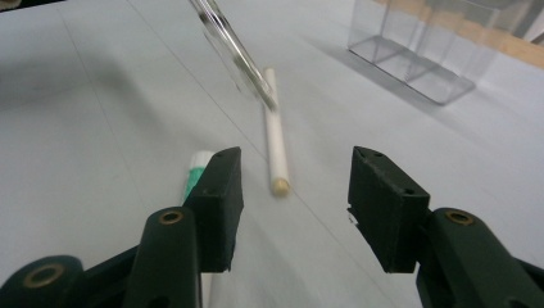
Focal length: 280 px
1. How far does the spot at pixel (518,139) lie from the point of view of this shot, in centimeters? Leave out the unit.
22.5
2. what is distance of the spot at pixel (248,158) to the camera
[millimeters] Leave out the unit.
218
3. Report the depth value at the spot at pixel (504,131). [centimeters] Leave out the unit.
23.1
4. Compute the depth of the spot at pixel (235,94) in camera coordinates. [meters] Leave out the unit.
0.271
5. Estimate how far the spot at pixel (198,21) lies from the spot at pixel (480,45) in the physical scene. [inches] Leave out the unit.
12.7
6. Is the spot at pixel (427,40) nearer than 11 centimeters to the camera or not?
no
